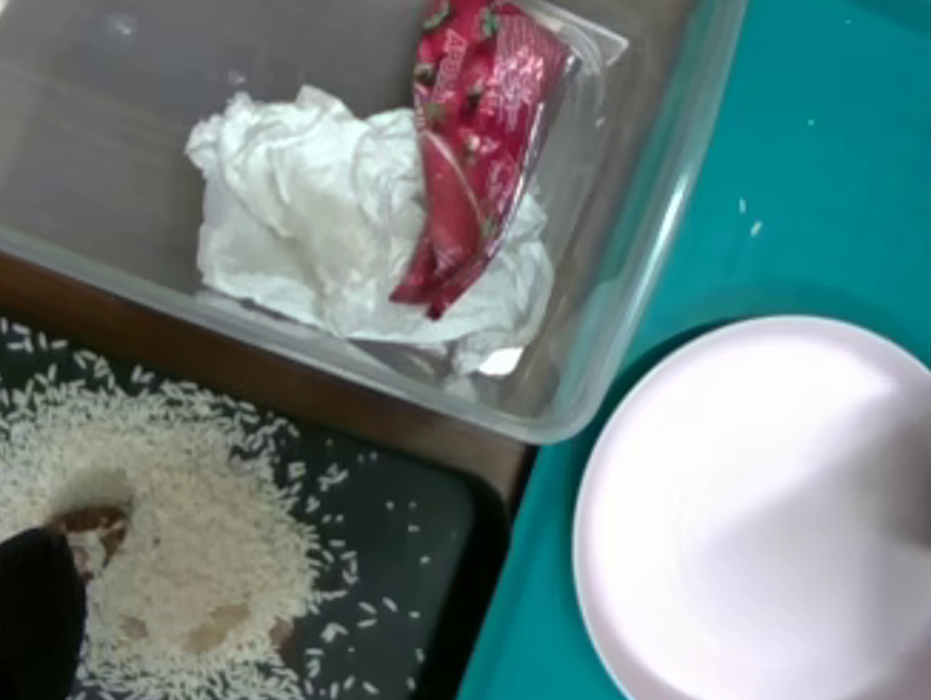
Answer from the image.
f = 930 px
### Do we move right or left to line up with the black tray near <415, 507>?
Going by the photo, left.

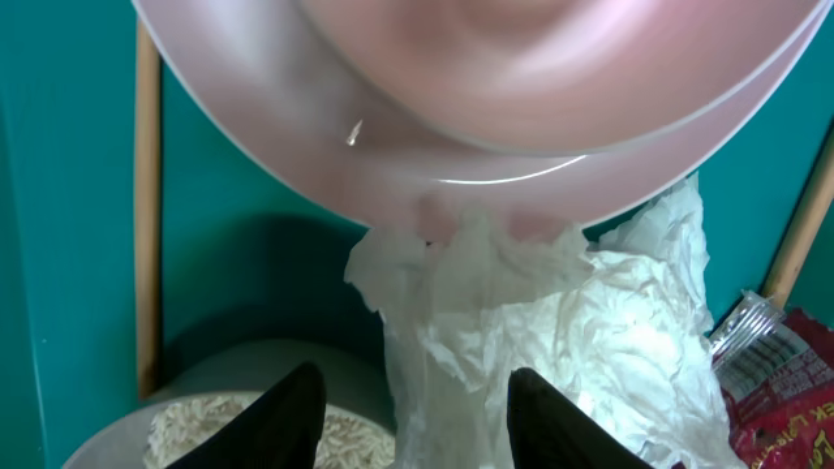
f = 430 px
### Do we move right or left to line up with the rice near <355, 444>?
Going by the photo, left.

